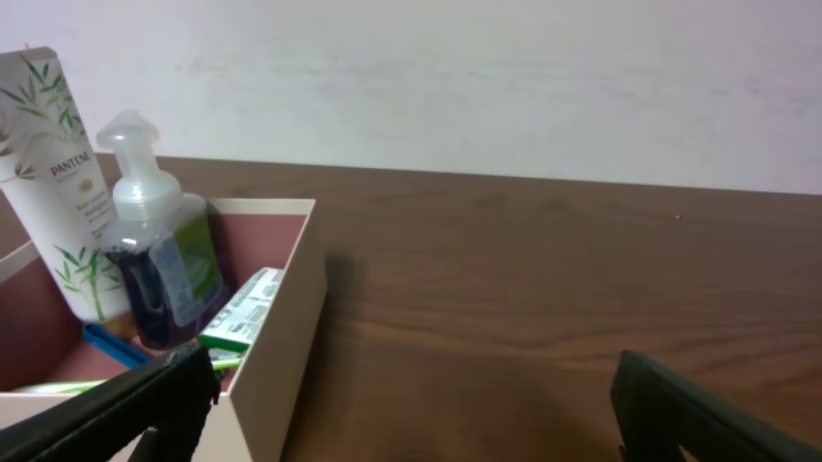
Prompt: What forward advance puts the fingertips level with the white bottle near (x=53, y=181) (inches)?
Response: The remaining forward travel before the fingers are even with the white bottle near (x=53, y=181) is 6.9 in.

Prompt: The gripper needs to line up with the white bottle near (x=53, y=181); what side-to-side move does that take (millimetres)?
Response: The lateral shift required before the jaws line up with the white bottle near (x=53, y=181) is 223 mm left.

